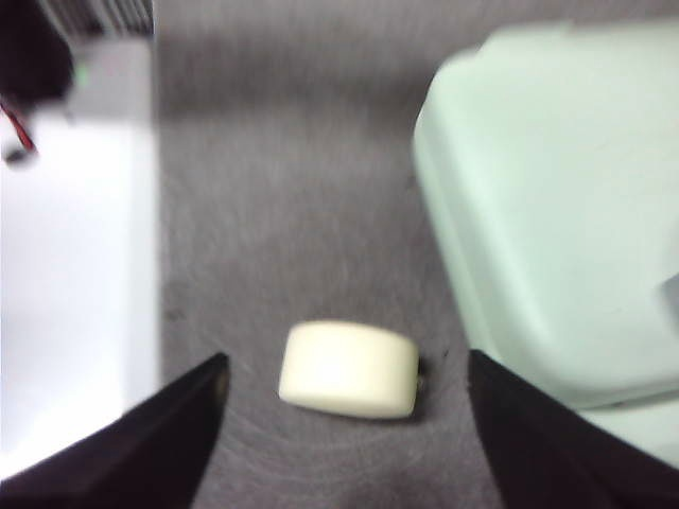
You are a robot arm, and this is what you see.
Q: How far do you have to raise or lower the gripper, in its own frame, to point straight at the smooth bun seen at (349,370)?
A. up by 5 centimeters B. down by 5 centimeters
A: B
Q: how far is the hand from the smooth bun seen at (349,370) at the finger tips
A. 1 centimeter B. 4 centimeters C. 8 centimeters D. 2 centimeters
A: C
